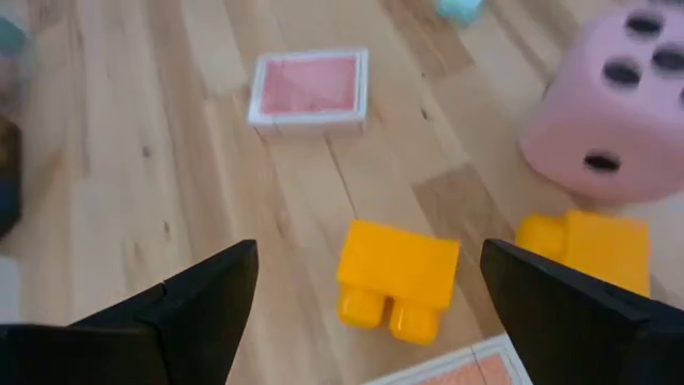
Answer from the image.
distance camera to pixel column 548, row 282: 78 millimetres.
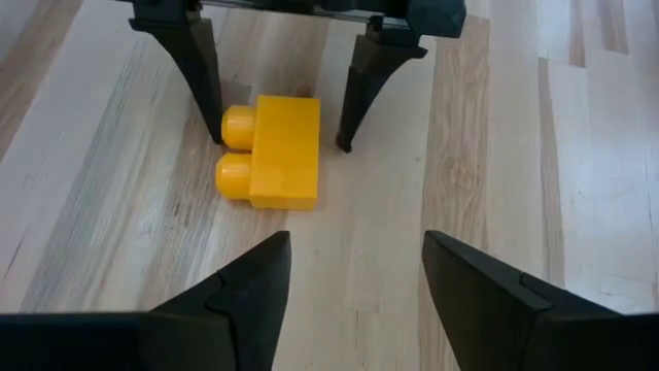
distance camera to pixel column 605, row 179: 254 millimetres.
